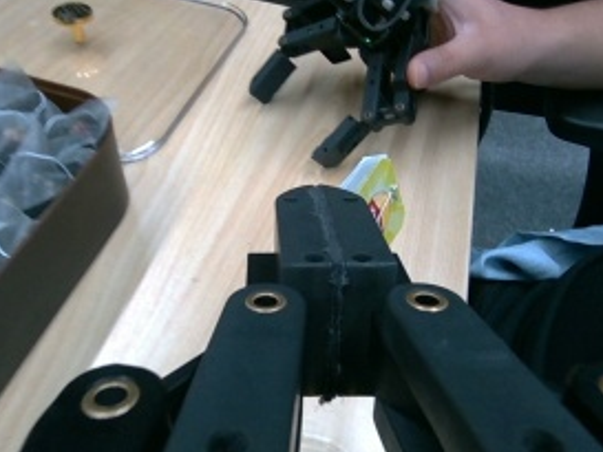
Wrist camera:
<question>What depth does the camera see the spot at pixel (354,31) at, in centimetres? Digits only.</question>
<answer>33.9</answer>
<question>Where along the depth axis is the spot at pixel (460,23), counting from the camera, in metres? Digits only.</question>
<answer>0.337</answer>
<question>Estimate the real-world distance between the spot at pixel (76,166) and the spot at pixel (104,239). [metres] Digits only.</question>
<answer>0.053</answer>
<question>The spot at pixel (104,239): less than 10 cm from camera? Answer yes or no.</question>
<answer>No</answer>
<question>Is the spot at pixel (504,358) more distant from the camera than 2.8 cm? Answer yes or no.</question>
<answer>Yes</answer>
